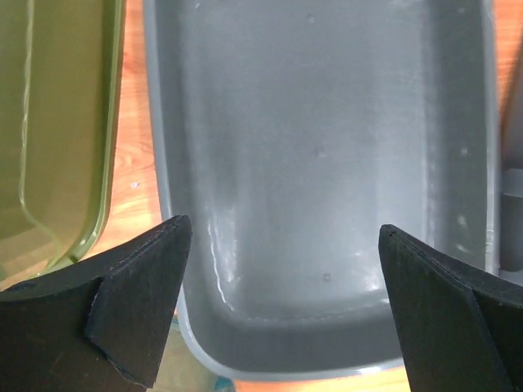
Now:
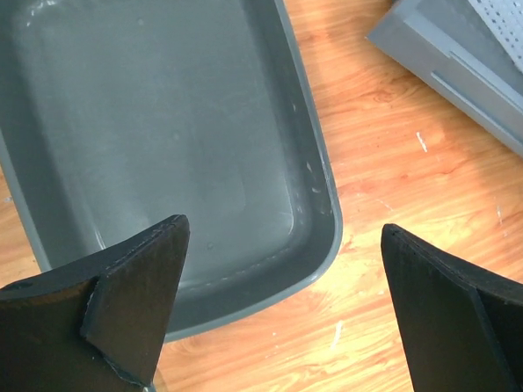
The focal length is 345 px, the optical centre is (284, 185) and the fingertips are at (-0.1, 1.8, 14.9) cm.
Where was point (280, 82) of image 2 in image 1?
[449, 116]
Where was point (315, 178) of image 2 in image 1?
[470, 237]
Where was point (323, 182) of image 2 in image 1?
[481, 246]
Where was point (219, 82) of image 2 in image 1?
[378, 101]
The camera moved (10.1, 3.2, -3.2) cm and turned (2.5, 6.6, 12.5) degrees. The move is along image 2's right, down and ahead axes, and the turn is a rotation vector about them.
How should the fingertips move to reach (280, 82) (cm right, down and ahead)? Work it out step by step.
In image 1: (449, 116)
Lens distortion: small
With the camera's turn undone = (449, 116) rotated by (-2.5, -6.6, -12.5) degrees = (386, 106)
Parallax in x = 386 − 280 = 106 px
Pixels from centre = 386 − 284 = 102 px
Depth = (focal length × move right − pixels from centre × move ahead) / parallax = (345 × 10.1 − 102 × (-3.2)) / 106 = (3484.5 − (-326.4)) / 106 = 3810.9 / 106 = 36.0 cm
Right of the camera = (x − centre x) × depth / focal length = (280 − 284) × 36.0 / 345 = -0.4 cm
Down from the camera = (y − centre y) × depth / focal length = (82 − 185) × 36.0 / 345 = -10.7 cm
From the fingertips = (right, down, depth) − fingertips = (-0.4, -10.7, 36.0) − (-0.1, 1.8, 14.9) = (-0.3, -12.5, 21.1) cm
If I closed now, would that point be between the fingertips? no
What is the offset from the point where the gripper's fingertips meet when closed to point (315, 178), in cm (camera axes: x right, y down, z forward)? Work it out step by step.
In image 1: (470, 237)
Lens distortion: small
With the camera's turn undone = (470, 237) rotated by (-2.5, -6.6, -12.5) degrees = (430, 214)
Parallax in x = 430 − 315 = 115 px
Pixels from centre = 430 − 284 = 146 px
Depth = (focal length × move right − pixels from centre × move ahead) / parallax = (345 × 10.1 − 146 × (-3.2)) / 115 = (3484.5 − (-467.2)) / 115 = 3951.7 / 115 = 34.4 cm
Right of the camera = (x − centre x) × depth / focal length = (315 − 284) × 34.4 / 345 = 3.1 cm
Down from the camera = (y − centre y) × depth / focal length = (178 − 185) × 34.4 / 345 = -0.7 cm
From the fingertips = (right, down, depth) − fingertips = (3.1, -0.7, 34.4) − (-0.1, 1.8, 14.9) = (3.2, -2.5, 19.5) cm
If I closed now, would that point be between the fingertips? no
